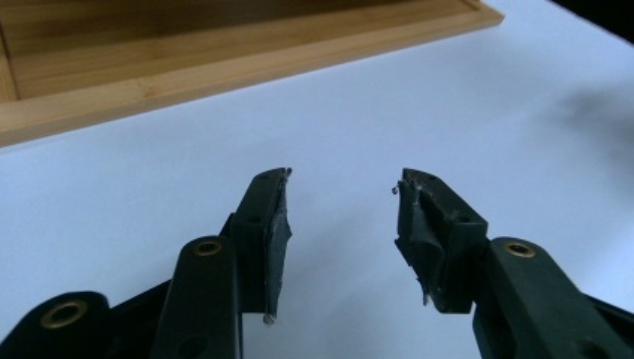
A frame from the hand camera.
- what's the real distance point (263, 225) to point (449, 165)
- about 0.180 meters
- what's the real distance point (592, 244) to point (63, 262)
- about 0.290 meters
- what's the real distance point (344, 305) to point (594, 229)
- about 0.182 meters
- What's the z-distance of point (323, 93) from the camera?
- about 0.238 meters
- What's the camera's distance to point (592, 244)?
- about 0.204 meters
